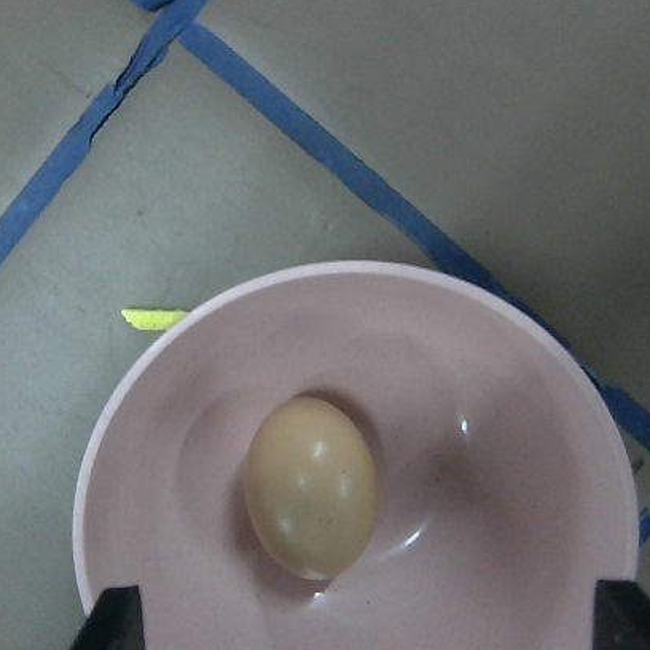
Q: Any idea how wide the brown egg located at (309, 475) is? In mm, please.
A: That'd be about 41 mm.
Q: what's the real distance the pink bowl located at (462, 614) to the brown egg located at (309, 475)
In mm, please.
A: About 67 mm.
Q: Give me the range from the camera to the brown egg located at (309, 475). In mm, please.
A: That's 227 mm.
